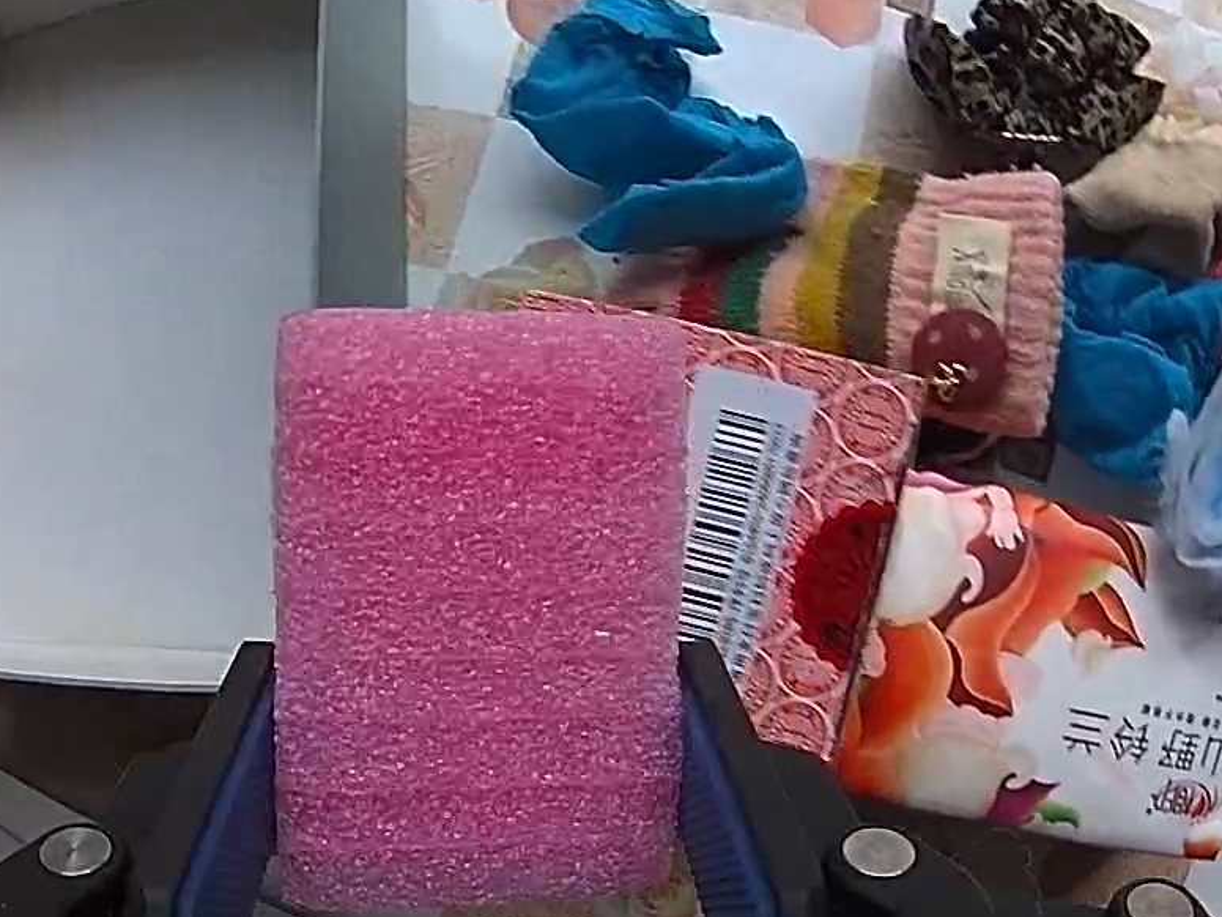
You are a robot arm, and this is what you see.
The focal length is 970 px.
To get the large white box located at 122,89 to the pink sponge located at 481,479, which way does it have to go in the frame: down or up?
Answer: down
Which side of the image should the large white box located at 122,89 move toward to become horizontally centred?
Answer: right
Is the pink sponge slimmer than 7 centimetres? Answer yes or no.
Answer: yes
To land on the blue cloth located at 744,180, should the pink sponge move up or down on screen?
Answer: up
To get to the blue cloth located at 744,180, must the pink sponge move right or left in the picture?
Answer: right
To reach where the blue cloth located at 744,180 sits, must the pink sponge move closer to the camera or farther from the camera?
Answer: farther
